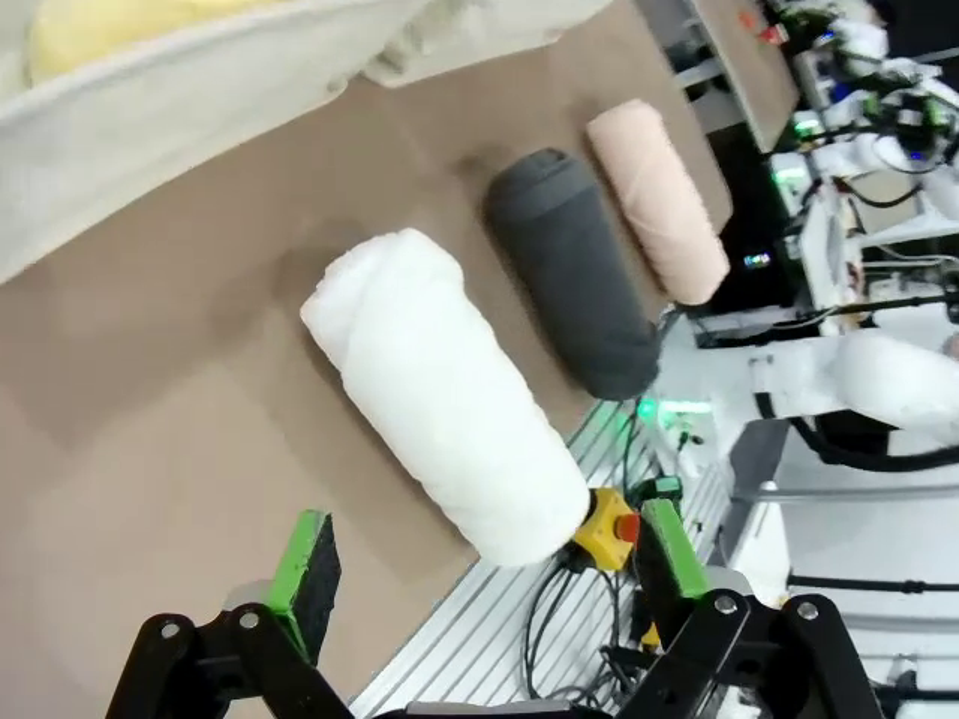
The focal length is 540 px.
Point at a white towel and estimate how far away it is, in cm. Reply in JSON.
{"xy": [391, 315], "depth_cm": 26.2}
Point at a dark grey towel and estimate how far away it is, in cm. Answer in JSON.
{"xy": [547, 220], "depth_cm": 36.8}
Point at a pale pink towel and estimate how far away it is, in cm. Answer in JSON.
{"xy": [661, 201], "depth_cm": 49.1}
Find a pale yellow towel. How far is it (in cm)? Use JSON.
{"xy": [78, 45], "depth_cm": 16.8}
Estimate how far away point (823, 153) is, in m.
1.301
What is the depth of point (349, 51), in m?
0.248
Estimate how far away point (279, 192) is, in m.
0.296
